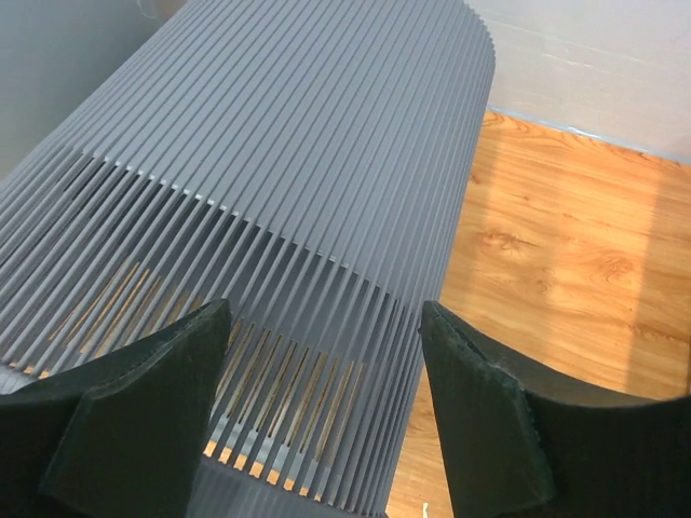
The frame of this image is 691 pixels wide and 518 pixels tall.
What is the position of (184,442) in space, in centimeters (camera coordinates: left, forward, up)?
(4.1, 10.8, -4.8)

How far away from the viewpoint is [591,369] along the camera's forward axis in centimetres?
37.8

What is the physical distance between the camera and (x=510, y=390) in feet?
0.24

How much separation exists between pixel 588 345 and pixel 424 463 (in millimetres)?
187

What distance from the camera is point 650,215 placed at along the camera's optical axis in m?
0.43

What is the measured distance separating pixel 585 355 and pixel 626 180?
0.20m

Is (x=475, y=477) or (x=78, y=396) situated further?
(x=475, y=477)

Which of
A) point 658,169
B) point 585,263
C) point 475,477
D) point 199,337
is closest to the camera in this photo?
point 475,477

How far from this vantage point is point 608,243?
0.42 metres

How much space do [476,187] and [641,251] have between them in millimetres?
176

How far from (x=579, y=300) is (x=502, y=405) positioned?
0.38 m

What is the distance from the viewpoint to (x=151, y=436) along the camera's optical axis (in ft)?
0.29

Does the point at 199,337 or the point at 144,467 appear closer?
the point at 144,467

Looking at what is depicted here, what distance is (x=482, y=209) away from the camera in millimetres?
425

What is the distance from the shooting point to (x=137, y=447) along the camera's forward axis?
0.275 ft

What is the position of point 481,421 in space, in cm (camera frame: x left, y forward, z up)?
(-2.9, 8.9, -3.5)

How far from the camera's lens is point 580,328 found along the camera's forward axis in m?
0.39

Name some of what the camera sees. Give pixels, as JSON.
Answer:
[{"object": "ribbed wall", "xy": [270, 162]}]
